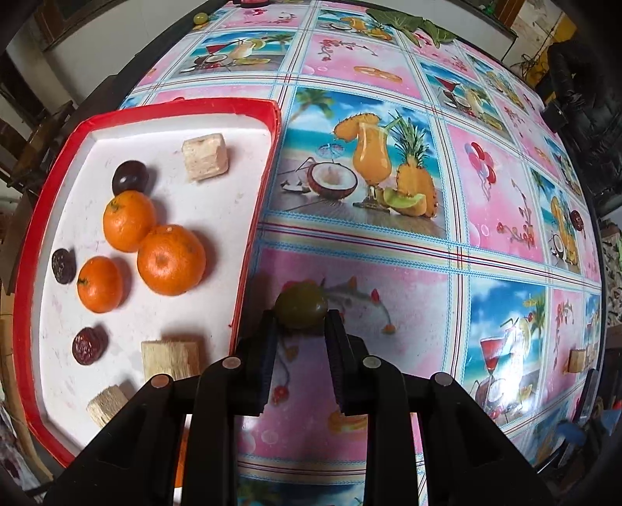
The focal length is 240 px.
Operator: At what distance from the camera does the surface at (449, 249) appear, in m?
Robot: The surface at (449, 249) sits about 0.143 m away.
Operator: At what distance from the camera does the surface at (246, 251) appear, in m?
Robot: The surface at (246, 251) sits about 0.123 m away.
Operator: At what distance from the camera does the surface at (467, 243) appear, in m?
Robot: The surface at (467, 243) sits about 0.145 m away.
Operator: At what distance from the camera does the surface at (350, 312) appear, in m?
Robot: The surface at (350, 312) sits about 0.130 m away.
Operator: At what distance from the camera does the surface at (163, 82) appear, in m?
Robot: The surface at (163, 82) sits about 0.180 m away.
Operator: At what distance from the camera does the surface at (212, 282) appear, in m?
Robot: The surface at (212, 282) sits about 0.127 m away.
